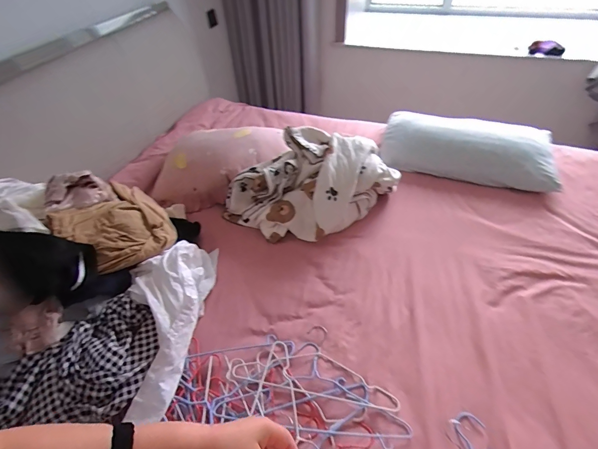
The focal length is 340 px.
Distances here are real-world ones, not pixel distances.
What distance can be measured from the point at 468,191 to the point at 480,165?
4.86 inches

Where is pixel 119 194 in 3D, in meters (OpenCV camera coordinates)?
(-0.579, -0.098, 1.102)

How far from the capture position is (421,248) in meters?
1.146

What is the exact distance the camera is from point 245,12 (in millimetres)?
2086

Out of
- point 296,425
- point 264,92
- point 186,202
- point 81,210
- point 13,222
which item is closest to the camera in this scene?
point 296,425

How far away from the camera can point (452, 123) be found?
4.782 feet

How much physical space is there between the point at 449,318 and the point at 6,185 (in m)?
1.346

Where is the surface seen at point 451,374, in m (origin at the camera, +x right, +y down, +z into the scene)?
(0.381, 0.373, 0.850)

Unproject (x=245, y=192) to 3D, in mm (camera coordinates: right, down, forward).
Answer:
(-196, -116, 1249)

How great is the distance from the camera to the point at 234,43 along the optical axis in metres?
2.273

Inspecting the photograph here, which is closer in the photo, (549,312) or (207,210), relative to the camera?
(549,312)

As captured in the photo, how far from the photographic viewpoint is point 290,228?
1.165 m

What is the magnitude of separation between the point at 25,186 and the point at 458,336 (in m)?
1.323

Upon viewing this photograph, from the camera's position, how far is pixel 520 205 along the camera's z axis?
1.270 metres

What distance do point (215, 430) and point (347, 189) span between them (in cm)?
83.0

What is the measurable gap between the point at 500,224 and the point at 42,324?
55.92 inches

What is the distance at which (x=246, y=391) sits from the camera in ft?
2.637

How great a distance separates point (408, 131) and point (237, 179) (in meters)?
0.765

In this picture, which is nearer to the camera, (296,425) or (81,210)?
(296,425)

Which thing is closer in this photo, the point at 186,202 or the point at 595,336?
the point at 595,336

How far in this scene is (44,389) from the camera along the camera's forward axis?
2.556 ft

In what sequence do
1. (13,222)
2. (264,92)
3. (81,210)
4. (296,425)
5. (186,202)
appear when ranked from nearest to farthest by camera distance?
(296,425), (13,222), (81,210), (186,202), (264,92)

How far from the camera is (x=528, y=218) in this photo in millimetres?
1207
